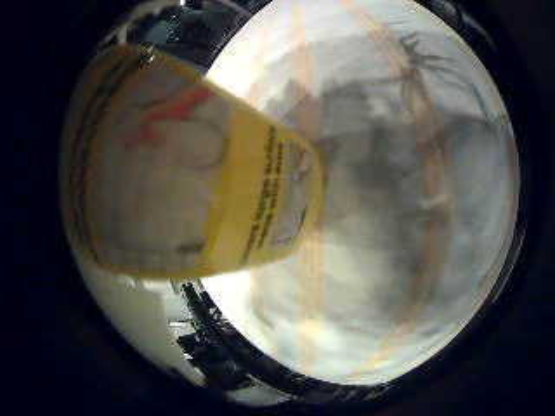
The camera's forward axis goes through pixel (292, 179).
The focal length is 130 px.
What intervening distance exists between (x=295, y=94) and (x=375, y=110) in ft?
0.205

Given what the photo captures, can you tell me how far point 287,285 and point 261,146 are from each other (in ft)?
0.332

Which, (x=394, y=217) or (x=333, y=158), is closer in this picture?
(x=394, y=217)

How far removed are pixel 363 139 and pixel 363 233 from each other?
0.047 meters

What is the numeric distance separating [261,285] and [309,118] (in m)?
0.148

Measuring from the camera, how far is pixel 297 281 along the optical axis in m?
0.073

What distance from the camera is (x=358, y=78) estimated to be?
0.212ft

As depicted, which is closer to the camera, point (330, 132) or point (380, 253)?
point (380, 253)

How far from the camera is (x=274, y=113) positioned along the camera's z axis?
0.106 m

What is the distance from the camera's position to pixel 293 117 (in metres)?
0.092

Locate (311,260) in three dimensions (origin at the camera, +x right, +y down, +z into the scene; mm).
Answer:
(9, 55, 70)

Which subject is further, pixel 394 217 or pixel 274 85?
pixel 274 85

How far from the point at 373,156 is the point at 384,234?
0.125 feet

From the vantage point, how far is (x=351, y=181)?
6.4 cm

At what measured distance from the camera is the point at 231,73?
0.215 m

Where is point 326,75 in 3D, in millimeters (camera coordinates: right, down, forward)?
(22, -69, 78)

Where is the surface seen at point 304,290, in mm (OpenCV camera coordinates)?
(6, 81, 69)

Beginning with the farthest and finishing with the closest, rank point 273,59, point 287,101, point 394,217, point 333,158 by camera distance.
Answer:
point 273,59
point 287,101
point 333,158
point 394,217

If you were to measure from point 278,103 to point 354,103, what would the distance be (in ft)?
0.218

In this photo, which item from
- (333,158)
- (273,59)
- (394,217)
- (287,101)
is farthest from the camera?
(273,59)

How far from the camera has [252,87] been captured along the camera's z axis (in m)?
0.141

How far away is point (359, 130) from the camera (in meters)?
0.063

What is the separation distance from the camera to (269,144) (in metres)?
0.043
